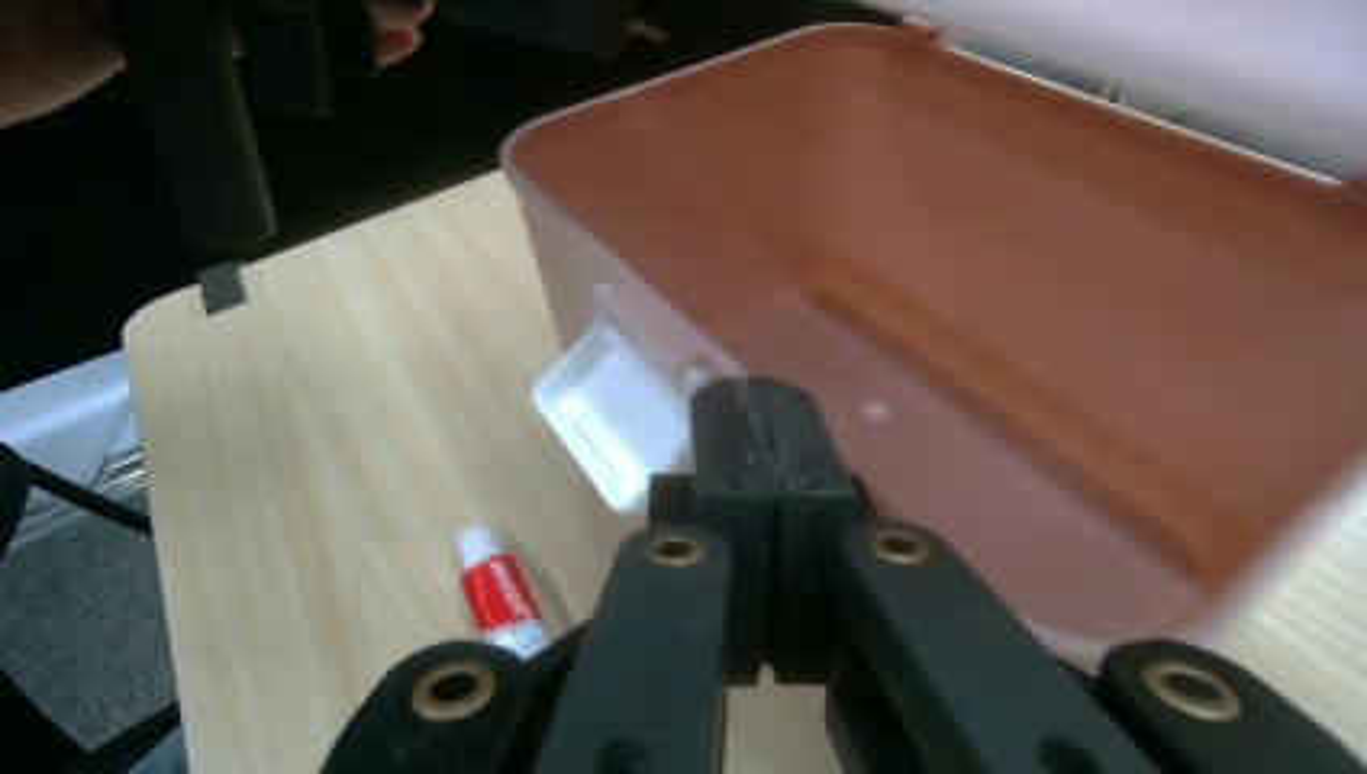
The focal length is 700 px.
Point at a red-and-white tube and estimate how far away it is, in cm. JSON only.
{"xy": [494, 588], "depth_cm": 23.2}
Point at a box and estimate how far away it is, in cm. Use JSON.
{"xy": [1052, 288], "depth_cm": 25.1}
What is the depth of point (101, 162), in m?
0.714
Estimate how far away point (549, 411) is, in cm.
17.5
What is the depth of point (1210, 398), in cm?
21.7
